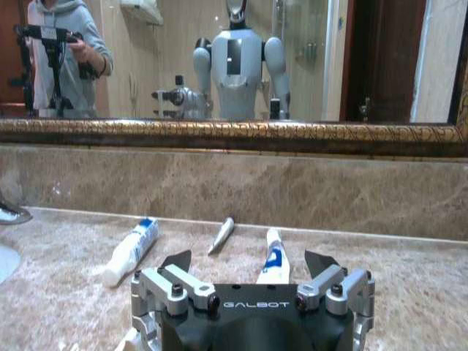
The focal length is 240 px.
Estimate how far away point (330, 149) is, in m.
0.49
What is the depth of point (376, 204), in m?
0.50
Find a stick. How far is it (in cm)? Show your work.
Location: (221, 234)
Endpoints: (214, 252), (232, 217)
Size in pixels = √((232 − 214)² + (252 − 217)²) = 39 px
Physical size ≈ 8.0 cm
Depth = focal length × physical size ÷ size in pixels = 240 × 8.0 ÷ 39 = 49.2 cm
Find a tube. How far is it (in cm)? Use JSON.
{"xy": [131, 251], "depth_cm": 39.5}
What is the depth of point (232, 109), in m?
1.32
